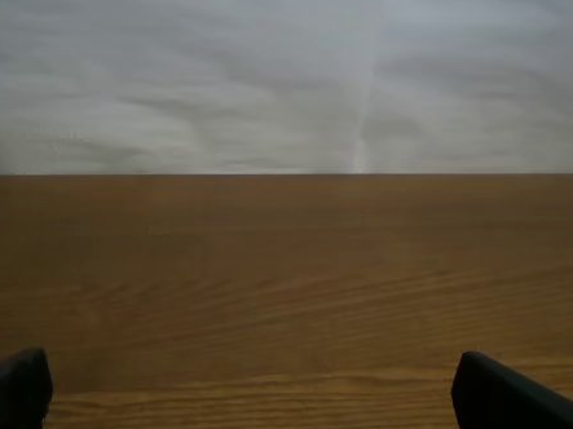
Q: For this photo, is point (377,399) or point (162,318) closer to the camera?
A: Point (377,399).
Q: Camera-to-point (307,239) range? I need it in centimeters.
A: About 49.8 cm.
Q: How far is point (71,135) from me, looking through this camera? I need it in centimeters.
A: About 57.4 cm.
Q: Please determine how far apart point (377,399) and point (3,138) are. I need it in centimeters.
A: About 57.9 cm.
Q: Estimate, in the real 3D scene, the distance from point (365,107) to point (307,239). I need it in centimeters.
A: About 25.5 cm.
